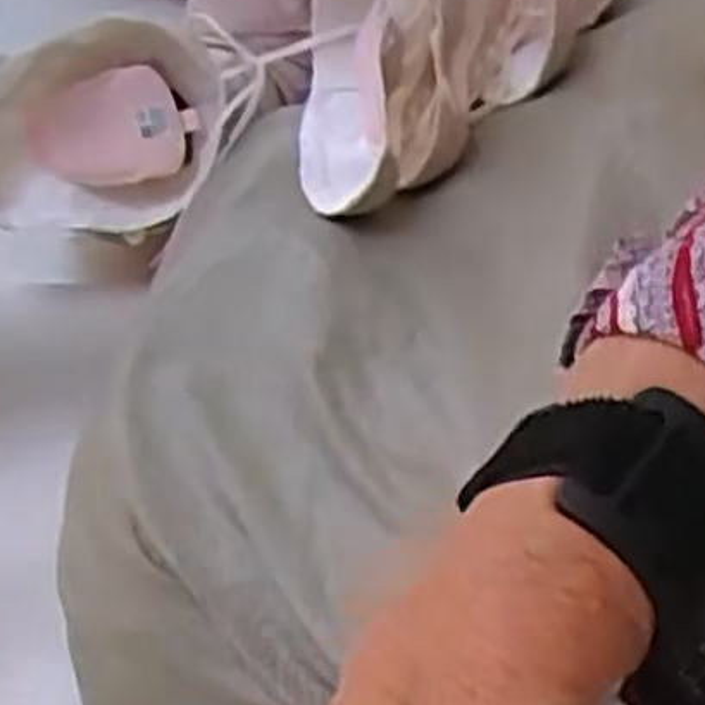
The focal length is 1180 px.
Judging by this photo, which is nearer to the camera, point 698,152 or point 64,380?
point 698,152

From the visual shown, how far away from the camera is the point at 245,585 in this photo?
57.5cm

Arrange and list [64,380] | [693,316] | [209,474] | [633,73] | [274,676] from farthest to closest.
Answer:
[64,380] → [633,73] → [209,474] → [274,676] → [693,316]

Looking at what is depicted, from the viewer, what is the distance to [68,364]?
87.4 cm

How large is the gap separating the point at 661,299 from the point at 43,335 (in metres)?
0.715

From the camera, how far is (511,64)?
33.34 inches

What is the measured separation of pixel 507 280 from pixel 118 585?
0.275 meters

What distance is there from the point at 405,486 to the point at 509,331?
0.116m

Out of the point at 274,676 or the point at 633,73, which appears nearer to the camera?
the point at 274,676

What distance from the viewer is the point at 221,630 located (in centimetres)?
57.1

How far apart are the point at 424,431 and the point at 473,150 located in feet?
0.819

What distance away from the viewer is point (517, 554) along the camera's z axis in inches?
8.68

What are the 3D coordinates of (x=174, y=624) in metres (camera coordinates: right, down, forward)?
(-0.089, 0.137, 0.584)

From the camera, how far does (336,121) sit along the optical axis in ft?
2.898

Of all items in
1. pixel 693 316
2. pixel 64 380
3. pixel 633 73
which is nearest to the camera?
pixel 693 316

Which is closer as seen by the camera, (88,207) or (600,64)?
(600,64)

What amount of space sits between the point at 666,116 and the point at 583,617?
1.596 feet

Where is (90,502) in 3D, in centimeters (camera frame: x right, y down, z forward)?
(-14.1, 8.1, 62.7)

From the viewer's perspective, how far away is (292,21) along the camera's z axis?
1094mm

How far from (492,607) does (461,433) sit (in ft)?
1.286

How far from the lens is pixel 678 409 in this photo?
23.4 cm

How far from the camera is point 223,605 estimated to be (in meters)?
0.572

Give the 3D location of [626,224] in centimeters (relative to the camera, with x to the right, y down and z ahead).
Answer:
(14.7, -6.8, 64.4)
